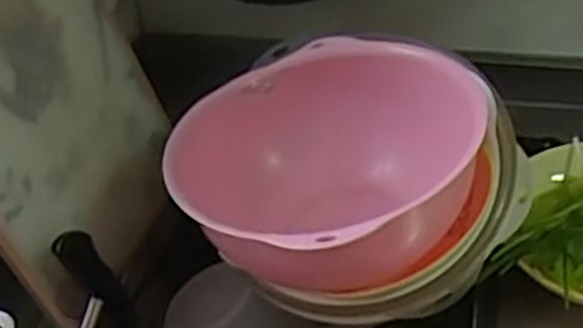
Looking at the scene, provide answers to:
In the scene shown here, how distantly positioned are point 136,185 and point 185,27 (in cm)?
25.3

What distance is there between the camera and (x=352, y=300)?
63.0 cm

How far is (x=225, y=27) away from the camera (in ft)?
3.029

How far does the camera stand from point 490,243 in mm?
645

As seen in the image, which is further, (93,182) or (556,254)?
(93,182)

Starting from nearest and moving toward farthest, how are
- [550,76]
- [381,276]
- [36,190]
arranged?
[381,276] < [36,190] < [550,76]

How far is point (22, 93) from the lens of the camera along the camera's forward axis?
667 mm

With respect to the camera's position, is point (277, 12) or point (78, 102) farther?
point (277, 12)

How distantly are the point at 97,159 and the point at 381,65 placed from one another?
0.882 feet

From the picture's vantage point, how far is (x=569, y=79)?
2.741ft

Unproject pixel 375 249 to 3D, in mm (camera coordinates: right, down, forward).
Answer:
(58, 59, 551)

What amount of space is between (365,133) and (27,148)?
0.915 ft

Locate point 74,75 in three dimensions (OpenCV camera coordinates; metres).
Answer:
(-0.190, -0.078, 0.717)

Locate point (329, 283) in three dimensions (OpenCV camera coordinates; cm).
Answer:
(2.8, 8.7, 58.4)

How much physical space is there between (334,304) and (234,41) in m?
0.423

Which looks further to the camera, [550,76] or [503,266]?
[550,76]

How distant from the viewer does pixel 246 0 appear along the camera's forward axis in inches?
33.40

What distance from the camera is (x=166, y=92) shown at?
1.082 metres

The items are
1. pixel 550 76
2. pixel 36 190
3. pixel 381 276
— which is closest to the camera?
pixel 381 276

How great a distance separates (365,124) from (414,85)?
53mm

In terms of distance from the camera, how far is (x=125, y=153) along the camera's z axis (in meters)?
0.765

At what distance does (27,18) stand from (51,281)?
217 mm

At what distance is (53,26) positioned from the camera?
69.8cm
